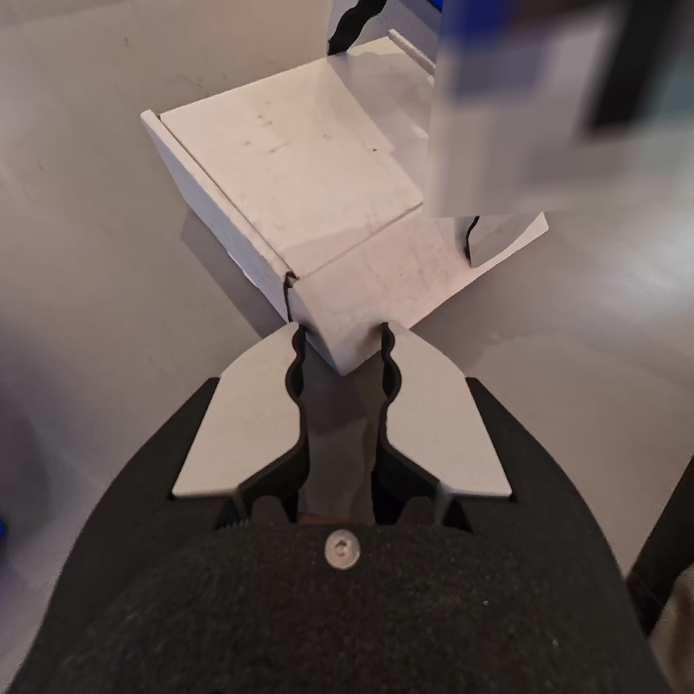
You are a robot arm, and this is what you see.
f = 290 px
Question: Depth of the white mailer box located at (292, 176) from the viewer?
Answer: ~13.1 centimeters.

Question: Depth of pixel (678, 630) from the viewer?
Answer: ~20.1 centimeters.

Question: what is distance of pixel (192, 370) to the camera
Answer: ~15.1 centimeters.

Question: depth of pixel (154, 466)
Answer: ~6.6 centimeters.

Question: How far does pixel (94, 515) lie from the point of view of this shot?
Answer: ~5.7 centimeters.

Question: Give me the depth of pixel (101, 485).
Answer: ~13.0 centimeters.

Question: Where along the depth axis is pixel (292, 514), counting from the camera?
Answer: ~13.7 centimeters.

